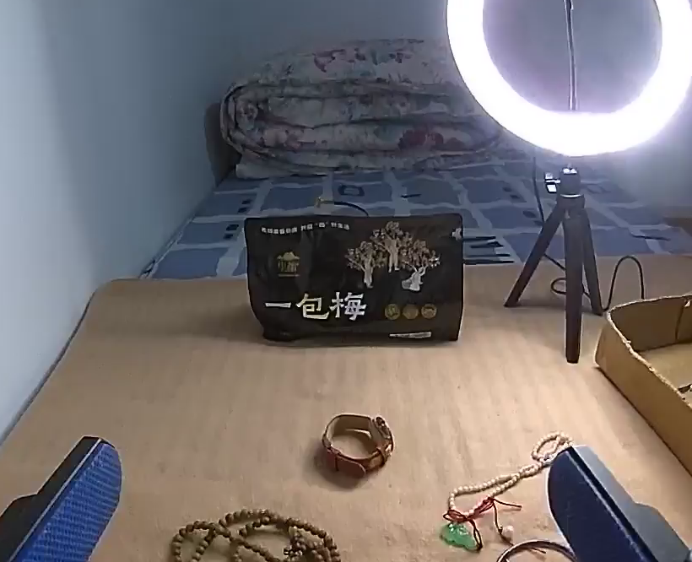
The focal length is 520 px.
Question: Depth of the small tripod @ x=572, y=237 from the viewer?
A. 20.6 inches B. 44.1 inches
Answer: A

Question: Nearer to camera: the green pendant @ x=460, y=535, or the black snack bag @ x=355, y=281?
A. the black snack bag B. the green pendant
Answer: B

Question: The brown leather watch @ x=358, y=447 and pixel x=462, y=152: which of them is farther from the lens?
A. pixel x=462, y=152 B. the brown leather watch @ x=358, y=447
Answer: A

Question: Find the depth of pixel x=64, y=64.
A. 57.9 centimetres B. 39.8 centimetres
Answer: A

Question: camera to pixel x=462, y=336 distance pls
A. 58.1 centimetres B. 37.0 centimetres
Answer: A

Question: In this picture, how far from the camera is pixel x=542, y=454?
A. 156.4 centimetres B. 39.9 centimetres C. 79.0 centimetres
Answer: B

